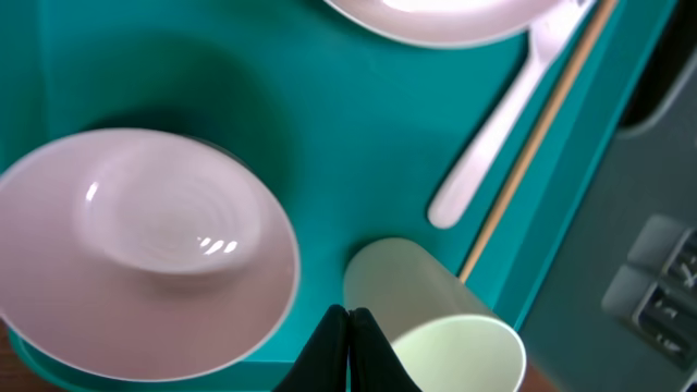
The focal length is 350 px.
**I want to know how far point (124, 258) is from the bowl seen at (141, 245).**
roughly 1.1 cm

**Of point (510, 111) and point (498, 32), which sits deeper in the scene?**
point (510, 111)

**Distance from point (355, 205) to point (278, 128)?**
roughly 6.1 cm

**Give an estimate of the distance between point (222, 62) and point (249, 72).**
roughly 1.3 cm

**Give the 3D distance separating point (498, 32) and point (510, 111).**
roughly 4.5 cm

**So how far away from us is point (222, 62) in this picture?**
roughly 16.3 cm

